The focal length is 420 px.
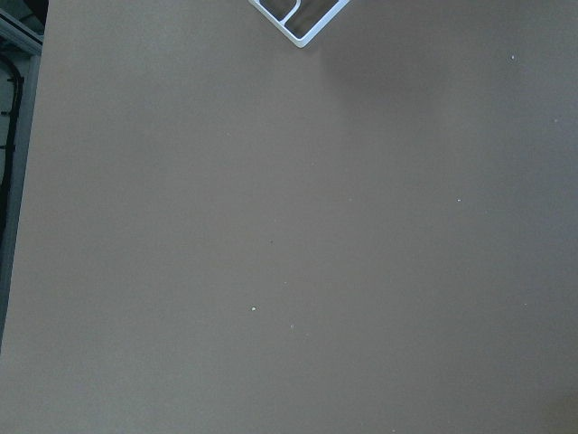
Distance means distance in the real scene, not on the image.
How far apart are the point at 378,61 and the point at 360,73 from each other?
19 millimetres

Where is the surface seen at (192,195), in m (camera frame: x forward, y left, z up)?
(0.384, 0.088, 0.022)

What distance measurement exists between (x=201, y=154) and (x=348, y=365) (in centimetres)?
22.8

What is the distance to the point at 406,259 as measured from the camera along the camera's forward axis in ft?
1.178

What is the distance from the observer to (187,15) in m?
0.398

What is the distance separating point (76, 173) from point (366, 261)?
28.3 centimetres

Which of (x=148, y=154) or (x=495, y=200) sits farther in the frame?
(x=148, y=154)

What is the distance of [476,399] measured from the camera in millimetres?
345

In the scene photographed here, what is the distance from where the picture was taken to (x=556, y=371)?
340mm

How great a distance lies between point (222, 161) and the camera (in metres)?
0.383

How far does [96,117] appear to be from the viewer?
1.313ft

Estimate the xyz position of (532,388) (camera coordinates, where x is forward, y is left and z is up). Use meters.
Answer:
(0.341, -0.198, -0.138)

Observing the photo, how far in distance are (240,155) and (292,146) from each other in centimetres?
4.8

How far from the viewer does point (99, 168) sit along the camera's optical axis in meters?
0.396

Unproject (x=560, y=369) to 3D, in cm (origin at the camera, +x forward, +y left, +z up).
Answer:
(33.9, -22.0, -12.2)

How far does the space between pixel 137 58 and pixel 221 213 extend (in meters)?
0.171

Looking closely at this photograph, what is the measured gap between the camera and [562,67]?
356 millimetres

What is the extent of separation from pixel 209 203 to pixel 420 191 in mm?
187

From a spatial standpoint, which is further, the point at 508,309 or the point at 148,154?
the point at 148,154

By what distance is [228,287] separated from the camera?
375 mm

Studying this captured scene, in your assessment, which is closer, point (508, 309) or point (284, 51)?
point (508, 309)
